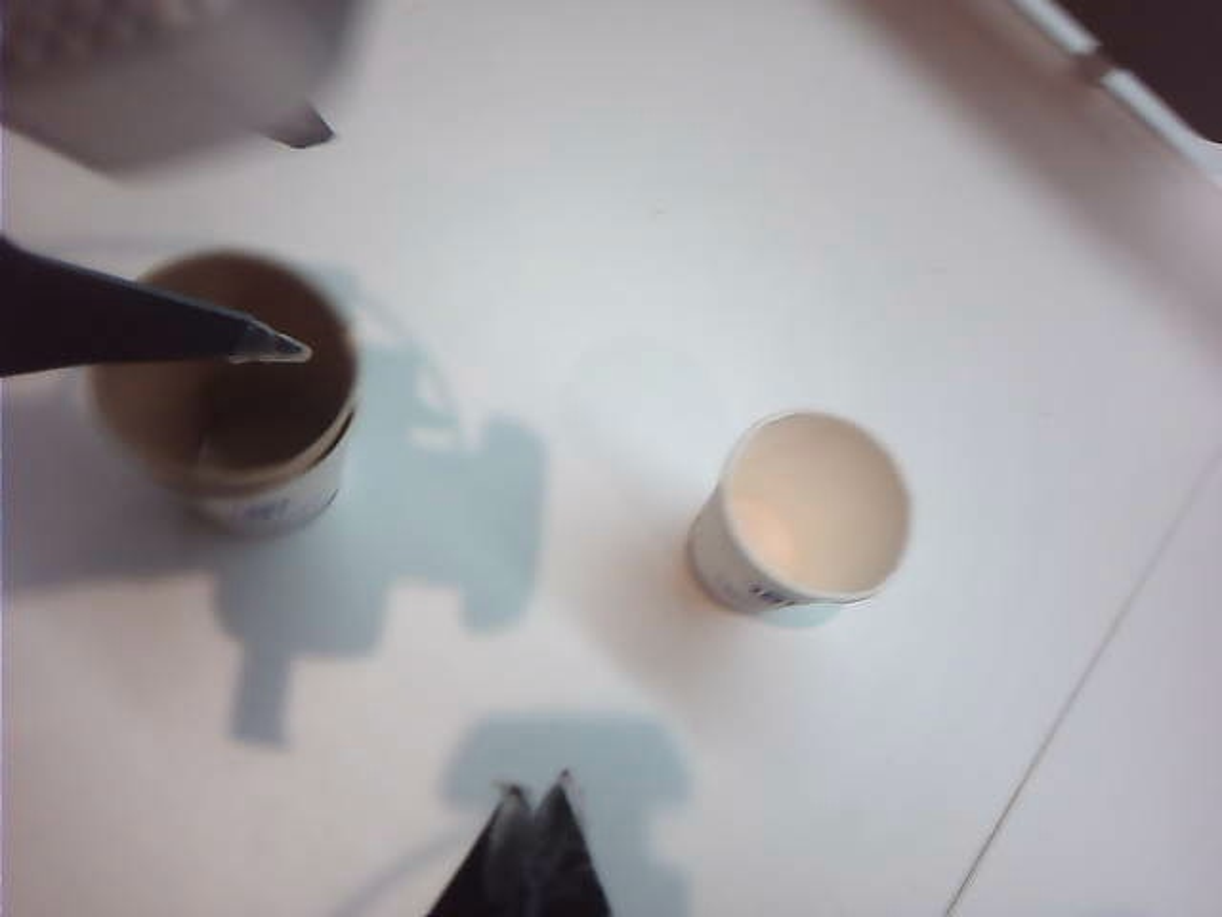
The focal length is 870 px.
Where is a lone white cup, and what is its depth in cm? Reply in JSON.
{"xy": [802, 518], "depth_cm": 38.4}
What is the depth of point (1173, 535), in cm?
45.4
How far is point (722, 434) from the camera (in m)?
0.41
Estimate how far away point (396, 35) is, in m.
0.44
